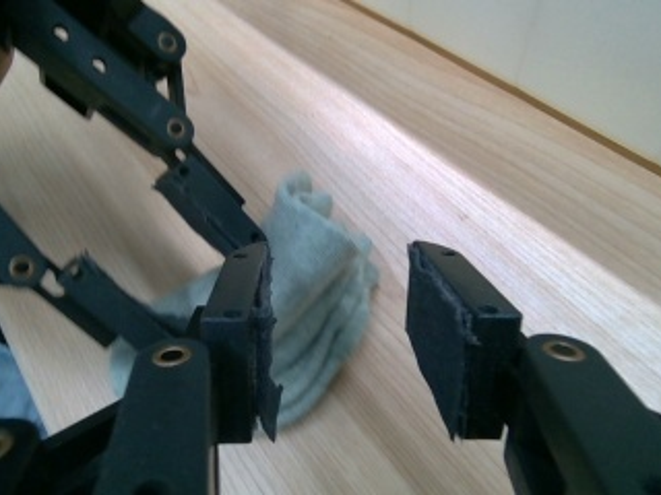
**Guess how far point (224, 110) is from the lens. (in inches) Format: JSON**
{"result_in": 8.2}

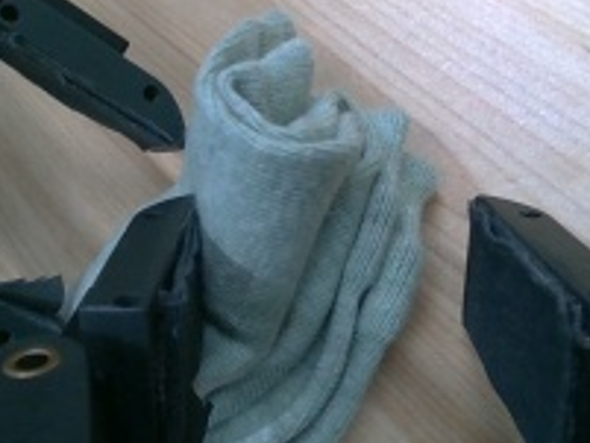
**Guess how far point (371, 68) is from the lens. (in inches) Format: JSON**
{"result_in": 5.3}

